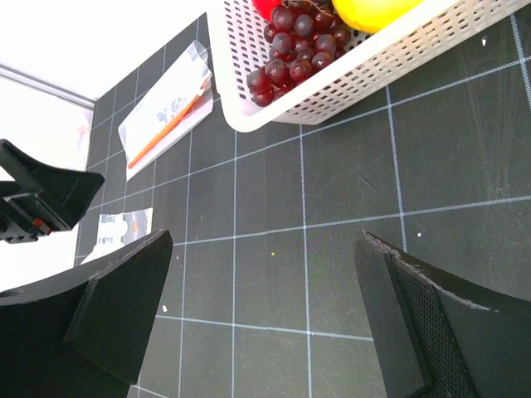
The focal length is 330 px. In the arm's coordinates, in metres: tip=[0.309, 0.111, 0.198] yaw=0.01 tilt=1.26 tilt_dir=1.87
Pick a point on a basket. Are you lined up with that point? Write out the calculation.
Basket: pixel (229, 41)
Going straight down, the gripper lands at: (402, 263)
Offset right in the picture ≈ -0.119 m
Offset up in the picture ≈ 0.231 m
Picture right, in the arm's axes = (cos(yaw), sin(yaw)) = (cos(0.01), sin(0.01)) = (1.000, 0.010)
Picture up, in the arm's axes = (-sin(yaw), cos(yaw)) = (-0.010, 1.000)
Move = offset right × picture right + offset up × picture up = -0.119 × (1.000, 0.010) + 0.231 × (-0.010, 1.000) = (-0.121, 0.230) m
Target = tip + move = (0.309, 0.111) + (-0.121, 0.230) = (0.188, 0.341) m
Distance to move = √((-0.121)² + 0.230²) = 0.260 m
Lined up (within 0.02 m)? 0.260 ≥ 0.02, so no
